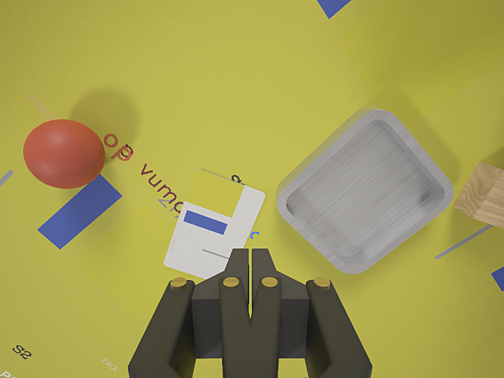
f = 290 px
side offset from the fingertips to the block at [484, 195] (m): 0.153 to the right
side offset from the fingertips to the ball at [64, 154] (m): 0.104 to the left
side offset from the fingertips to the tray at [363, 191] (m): 0.081 to the right
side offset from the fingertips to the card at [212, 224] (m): 0.029 to the left
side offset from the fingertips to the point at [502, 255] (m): 0.196 to the right
